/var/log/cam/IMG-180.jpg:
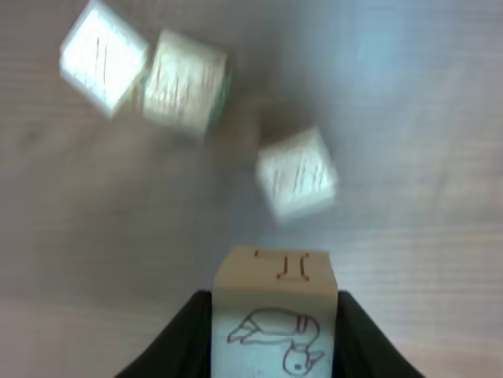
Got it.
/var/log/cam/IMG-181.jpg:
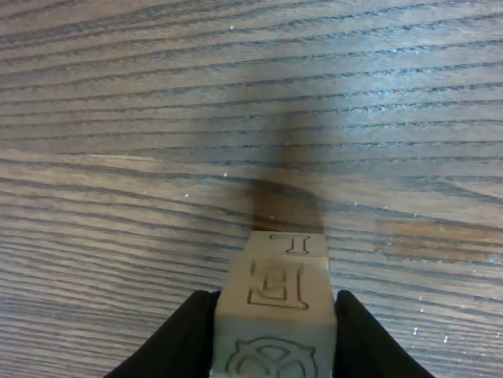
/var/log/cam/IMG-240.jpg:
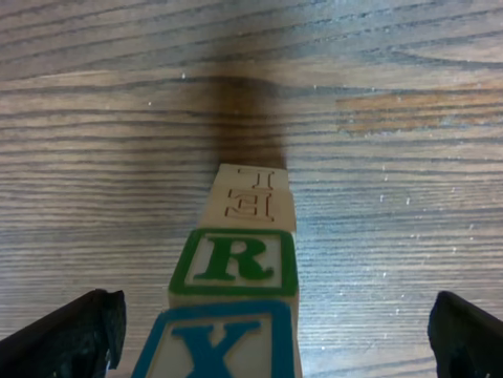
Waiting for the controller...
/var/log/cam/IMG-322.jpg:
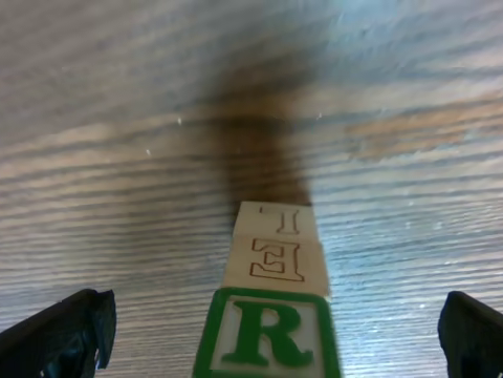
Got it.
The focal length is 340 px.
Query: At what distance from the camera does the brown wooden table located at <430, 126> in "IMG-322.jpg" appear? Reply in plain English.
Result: The brown wooden table located at <430, 126> in "IMG-322.jpg" has a depth from the camera of 12.8 centimetres.
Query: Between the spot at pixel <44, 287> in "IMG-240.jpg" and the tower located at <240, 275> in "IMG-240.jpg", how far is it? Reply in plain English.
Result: Between the tower located at <240, 275> in "IMG-240.jpg" and the spot at pixel <44, 287> in "IMG-240.jpg", the distance is 16.3 centimetres.
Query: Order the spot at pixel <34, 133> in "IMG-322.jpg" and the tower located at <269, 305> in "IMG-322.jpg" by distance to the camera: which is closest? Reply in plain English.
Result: Depth-wise, of the spot at pixel <34, 133> in "IMG-322.jpg" and the tower located at <269, 305> in "IMG-322.jpg", the nearer is the tower located at <269, 305> in "IMG-322.jpg".
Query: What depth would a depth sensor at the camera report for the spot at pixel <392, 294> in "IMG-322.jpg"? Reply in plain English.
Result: From the lens, the spot at pixel <392, 294> in "IMG-322.jpg" is about 15.7 centimetres away.
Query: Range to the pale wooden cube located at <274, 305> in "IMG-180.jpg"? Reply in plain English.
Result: The camera is separated from the pale wooden cube located at <274, 305> in "IMG-180.jpg" by 7.9 centimetres.
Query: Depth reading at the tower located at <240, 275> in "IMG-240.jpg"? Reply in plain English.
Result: The distance from the camera to the tower located at <240, 275> in "IMG-240.jpg" is 8.2 centimetres.
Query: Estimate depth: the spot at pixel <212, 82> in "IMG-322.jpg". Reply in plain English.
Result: The camera sees the spot at pixel <212, 82> in "IMG-322.jpg" at a depth of 13.0 centimetres.
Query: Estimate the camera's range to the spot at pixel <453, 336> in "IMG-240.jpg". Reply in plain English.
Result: Measured from the camera, the spot at pixel <453, 336> in "IMG-240.jpg" is 8.0 centimetres away.
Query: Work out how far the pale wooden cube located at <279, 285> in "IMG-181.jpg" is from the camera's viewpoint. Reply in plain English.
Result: The photo places the pale wooden cube located at <279, 285> in "IMG-181.jpg" at a depth of 9.2 centimetres.
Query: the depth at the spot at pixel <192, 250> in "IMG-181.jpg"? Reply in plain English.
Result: The range from the camera to the spot at pixel <192, 250> in "IMG-181.jpg" is 15.2 centimetres.
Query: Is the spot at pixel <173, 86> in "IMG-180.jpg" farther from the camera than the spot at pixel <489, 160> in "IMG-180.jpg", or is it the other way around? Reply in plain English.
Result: Ranking the spot at pixel <173, 86> in "IMG-180.jpg" and the spot at pixel <489, 160> in "IMG-180.jpg" by depth, the farther comes out as the spot at pixel <489, 160> in "IMG-180.jpg".
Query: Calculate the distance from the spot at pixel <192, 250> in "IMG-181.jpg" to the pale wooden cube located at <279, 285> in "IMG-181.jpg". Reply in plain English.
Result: Measured in 3D, the distance from the spot at pixel <192, 250> in "IMG-181.jpg" to the pale wooden cube located at <279, 285> in "IMG-181.jpg" is 6.8 centimetres.
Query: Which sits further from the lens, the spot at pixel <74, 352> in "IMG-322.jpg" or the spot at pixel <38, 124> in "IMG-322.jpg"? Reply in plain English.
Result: Of the spot at pixel <38, 124> in "IMG-322.jpg" and the spot at pixel <74, 352> in "IMG-322.jpg", the one with the larger depth is the spot at pixel <38, 124> in "IMG-322.jpg".
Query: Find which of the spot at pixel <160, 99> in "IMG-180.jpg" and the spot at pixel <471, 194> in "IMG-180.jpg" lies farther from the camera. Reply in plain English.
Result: Of the spot at pixel <160, 99> in "IMG-180.jpg" and the spot at pixel <471, 194> in "IMG-180.jpg", the more distant from the viewpoint is the spot at pixel <471, 194> in "IMG-180.jpg".
